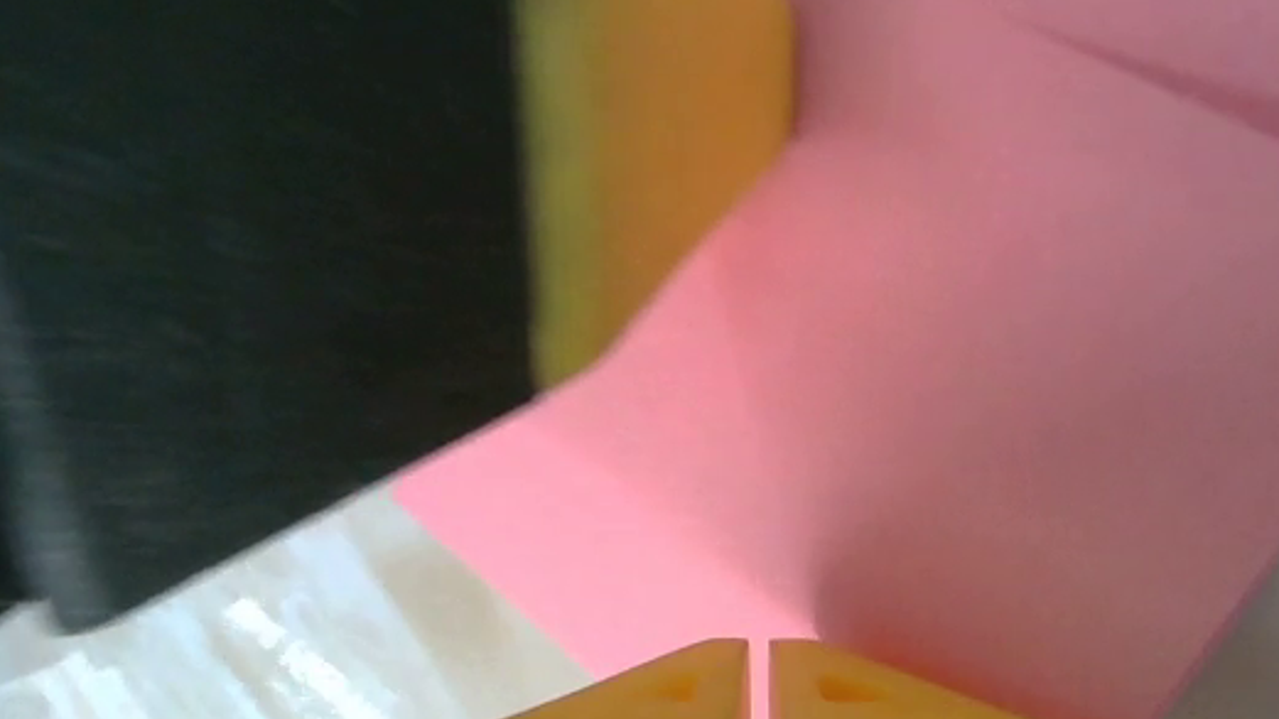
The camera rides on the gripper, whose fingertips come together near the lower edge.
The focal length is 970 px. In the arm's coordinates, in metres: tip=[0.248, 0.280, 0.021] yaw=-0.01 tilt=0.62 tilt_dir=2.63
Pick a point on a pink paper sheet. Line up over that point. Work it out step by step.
Pink paper sheet: pixel (1162, 160)
Spot straight below the gripper: (827, 628)
Error right in the image ≈ 0.031 m
Error up in the image ≈ 0.050 m
Image right, in the arm's axes = (cos(yaw), sin(yaw)) = (cos(-0.01), sin(-0.01)) = (1.000, -0.010)
Image up, in the arm's axes = (-sin(yaw), cos(yaw)) = (0.010, 1.000)
Move = error right × image right + error up × image up = 0.031 × (1.000, -0.010) + 0.050 × (0.010, 1.000) = (0.032, 0.050) m
Goal = tip + move = (0.248, 0.280) + (0.032, 0.050) = (0.280, 0.330) m
Distance to move = √(0.032² + 0.050²) = 0.059 m
Lined up already (within 0.02 m)? 0.059 ≥ 0.02, so no
